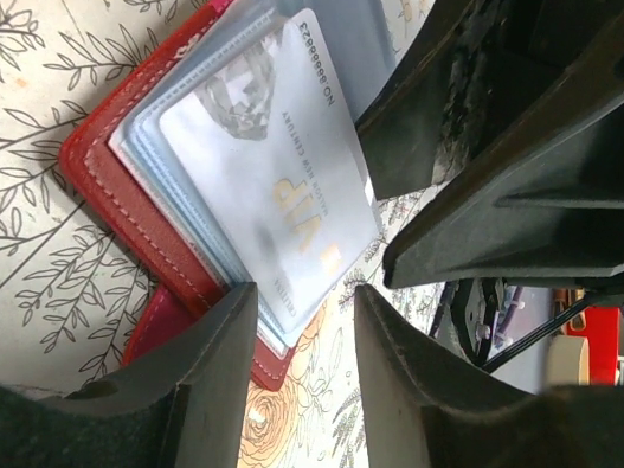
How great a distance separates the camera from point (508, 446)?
44mm

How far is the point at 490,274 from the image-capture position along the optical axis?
149 millimetres

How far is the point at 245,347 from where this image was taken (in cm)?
12.9

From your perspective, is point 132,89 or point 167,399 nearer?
point 167,399

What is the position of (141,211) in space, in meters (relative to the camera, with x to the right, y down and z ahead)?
(-0.038, -0.005, 0.115)

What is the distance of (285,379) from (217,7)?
120 millimetres

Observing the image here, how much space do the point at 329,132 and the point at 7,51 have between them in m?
0.085

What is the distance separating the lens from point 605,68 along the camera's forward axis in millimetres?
125

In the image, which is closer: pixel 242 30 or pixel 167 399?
pixel 167 399

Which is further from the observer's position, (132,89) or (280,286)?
(280,286)

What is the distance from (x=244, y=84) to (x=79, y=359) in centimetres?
7.4

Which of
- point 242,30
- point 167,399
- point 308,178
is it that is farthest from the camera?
point 308,178

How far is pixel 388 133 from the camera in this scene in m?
0.167

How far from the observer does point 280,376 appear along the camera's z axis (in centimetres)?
16.7

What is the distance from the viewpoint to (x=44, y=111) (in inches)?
4.05

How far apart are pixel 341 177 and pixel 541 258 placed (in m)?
0.066

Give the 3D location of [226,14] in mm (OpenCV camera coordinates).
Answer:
(-22, -57, 130)

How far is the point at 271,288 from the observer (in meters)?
0.152

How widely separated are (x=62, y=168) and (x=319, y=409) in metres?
0.134

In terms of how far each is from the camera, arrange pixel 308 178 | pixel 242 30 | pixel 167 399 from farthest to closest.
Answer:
pixel 308 178 > pixel 242 30 > pixel 167 399

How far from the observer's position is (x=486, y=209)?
5.39 inches

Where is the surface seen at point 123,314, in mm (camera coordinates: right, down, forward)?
(-44, 19, 120)
